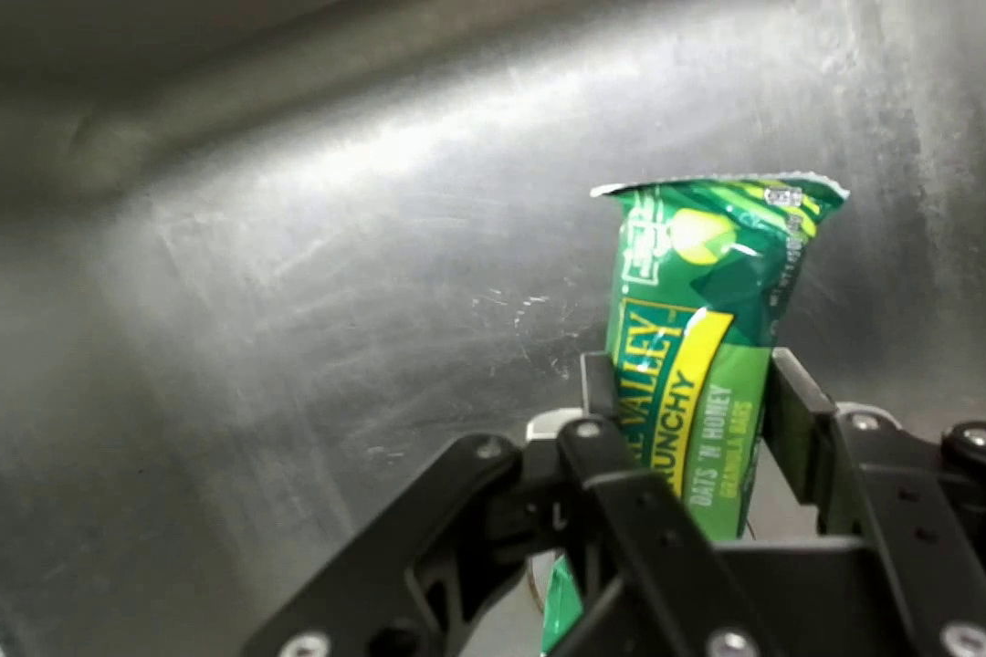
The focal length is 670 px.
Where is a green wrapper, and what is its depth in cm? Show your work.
Location: (719, 231)
Opposite edges: (718, 179), (744, 518)
Size in the image = √((744 − 718)² + (518 − 179)²) = 340 px
Physical size ≈ 8.0 cm
Depth = focal length × physical size ÷ size in the image = 670 × 8.0 ÷ 340 = 15.8 cm
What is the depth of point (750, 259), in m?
0.147
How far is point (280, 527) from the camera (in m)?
0.335
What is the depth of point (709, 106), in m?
0.270
